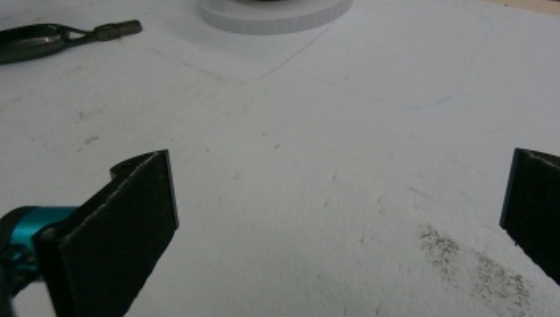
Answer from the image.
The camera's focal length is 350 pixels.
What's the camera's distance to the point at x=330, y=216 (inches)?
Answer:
approx. 7.1 inches
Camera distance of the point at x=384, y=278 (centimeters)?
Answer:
approx. 15.4 centimeters
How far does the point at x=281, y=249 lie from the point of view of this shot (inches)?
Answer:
approx. 6.7 inches
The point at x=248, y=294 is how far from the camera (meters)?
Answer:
approx. 0.157 meters
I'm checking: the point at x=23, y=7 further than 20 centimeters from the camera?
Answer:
yep
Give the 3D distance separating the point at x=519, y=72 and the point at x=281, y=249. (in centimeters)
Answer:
approx. 22.7 centimeters
